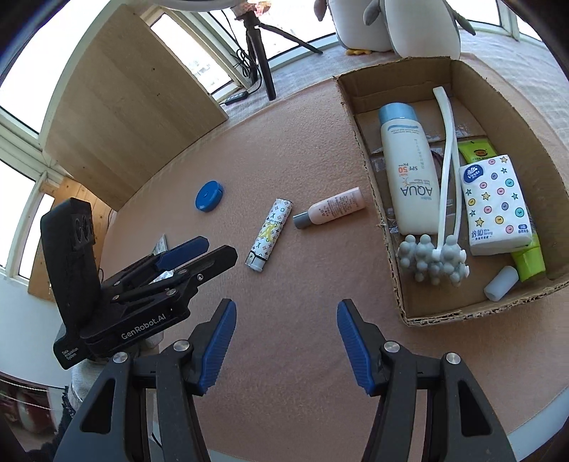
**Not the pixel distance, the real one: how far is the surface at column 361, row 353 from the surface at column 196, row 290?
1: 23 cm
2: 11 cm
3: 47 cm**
2

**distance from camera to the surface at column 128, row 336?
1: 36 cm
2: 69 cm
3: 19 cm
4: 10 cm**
4

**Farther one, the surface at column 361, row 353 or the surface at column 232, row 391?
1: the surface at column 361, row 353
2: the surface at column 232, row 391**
2

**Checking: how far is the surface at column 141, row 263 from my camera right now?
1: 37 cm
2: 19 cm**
2

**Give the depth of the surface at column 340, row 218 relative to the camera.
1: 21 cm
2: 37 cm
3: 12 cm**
1

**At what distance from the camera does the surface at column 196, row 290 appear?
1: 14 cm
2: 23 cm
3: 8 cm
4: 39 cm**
1

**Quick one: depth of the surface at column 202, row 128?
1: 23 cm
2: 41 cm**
2

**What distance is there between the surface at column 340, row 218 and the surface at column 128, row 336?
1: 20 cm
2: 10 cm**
1

